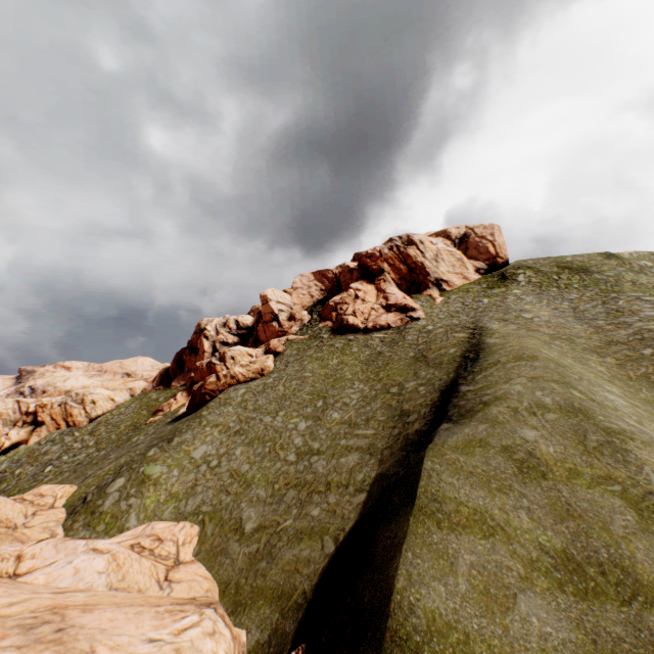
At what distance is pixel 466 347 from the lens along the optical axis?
2931 centimetres

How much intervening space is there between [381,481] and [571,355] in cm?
1712

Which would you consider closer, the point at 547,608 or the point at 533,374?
the point at 547,608

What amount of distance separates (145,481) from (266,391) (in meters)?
13.2

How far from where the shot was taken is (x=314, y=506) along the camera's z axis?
18.8m

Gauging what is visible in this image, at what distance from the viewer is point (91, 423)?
53000 millimetres

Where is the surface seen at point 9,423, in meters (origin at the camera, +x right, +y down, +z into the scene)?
(-57.22, 17.41, 58.97)

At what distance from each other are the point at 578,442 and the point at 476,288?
38.6 metres

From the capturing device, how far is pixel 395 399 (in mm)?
27125

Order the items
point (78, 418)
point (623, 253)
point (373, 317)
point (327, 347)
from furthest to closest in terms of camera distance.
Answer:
point (78, 418) → point (623, 253) → point (373, 317) → point (327, 347)

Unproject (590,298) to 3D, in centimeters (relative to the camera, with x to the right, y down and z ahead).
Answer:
(3045, -325, 3784)

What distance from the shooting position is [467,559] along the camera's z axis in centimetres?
938

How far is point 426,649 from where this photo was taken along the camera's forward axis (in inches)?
300

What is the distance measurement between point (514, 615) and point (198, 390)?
119 ft

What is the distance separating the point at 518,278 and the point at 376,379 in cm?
2896

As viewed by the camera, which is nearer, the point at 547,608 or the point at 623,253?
the point at 547,608

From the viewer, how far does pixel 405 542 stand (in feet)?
33.1

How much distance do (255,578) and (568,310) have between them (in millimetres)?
39332

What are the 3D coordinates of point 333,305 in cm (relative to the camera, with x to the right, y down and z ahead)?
(101, -334, 4975)

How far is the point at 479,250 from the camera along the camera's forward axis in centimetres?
5528

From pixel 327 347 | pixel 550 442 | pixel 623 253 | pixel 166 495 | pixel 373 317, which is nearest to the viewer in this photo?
pixel 550 442

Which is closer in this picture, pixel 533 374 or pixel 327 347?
pixel 533 374

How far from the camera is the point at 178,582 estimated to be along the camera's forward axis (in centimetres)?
1547
